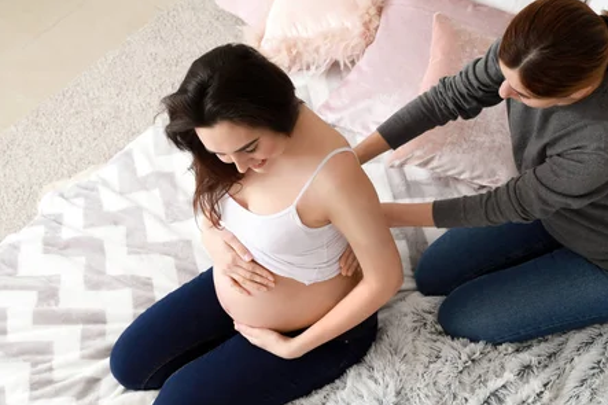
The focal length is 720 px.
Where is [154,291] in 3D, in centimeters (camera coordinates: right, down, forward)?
(-34, 20, 163)

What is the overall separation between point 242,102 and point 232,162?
17 centimetres

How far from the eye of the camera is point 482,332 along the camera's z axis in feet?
4.77

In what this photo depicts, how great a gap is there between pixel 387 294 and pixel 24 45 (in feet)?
6.46

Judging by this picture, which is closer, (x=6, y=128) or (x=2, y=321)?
(x=2, y=321)

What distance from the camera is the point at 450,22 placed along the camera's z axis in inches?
69.5

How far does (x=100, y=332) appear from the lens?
1.57 meters

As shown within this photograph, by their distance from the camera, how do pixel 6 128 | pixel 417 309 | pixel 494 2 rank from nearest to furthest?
1. pixel 417 309
2. pixel 494 2
3. pixel 6 128

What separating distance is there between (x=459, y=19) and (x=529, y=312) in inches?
30.9

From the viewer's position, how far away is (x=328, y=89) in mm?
1955

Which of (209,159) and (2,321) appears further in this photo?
(2,321)

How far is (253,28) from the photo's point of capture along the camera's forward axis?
224cm

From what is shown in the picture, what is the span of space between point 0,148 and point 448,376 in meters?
1.68

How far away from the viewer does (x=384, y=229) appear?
1.23 metres

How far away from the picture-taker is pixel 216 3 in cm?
271

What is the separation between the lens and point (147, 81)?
8.27 feet

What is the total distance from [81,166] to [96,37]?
0.62 metres

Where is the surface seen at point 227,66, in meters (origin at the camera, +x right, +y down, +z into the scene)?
(-0.11, -0.20, 1.07)

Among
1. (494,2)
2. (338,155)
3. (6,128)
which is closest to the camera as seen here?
(338,155)

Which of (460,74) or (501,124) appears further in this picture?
(501,124)

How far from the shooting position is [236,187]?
130 centimetres

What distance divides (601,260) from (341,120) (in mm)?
715

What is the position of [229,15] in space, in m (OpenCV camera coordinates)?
(-0.28, -0.70, 2.68)
